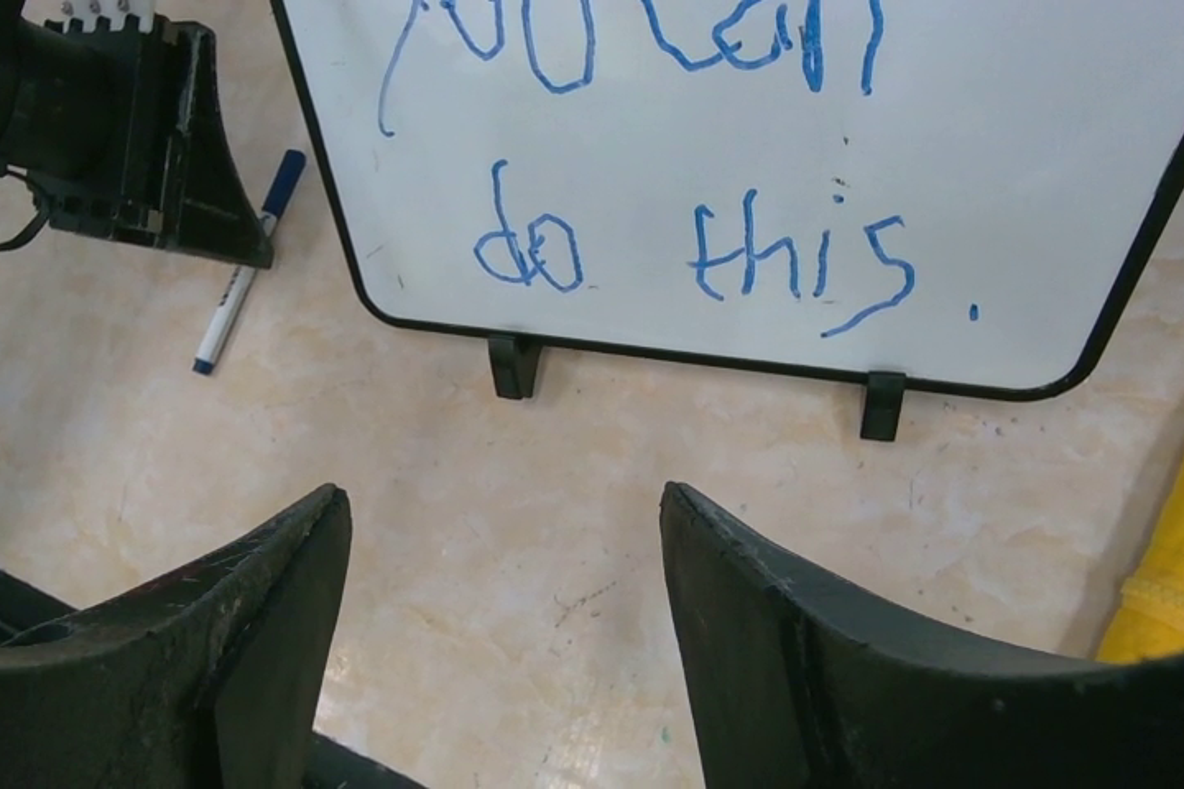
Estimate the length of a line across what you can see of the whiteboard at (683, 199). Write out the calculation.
Actual span ~ 29.5 cm
Opposite edges: (333, 199), (1174, 199)
Span in pixels = 1174 - 333 = 841 px
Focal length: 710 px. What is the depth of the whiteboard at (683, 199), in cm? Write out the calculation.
Depth = focal length * actual span / span in pixels = 710 * 29.5 / 841 = 24.9 cm
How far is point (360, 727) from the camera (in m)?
0.319
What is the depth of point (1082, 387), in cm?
28.0
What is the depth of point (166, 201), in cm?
31.3
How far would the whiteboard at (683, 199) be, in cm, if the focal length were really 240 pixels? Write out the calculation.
Depth = focal length * actual span / span in pixels = 240 * 29.5 / 841 = 8.4 cm
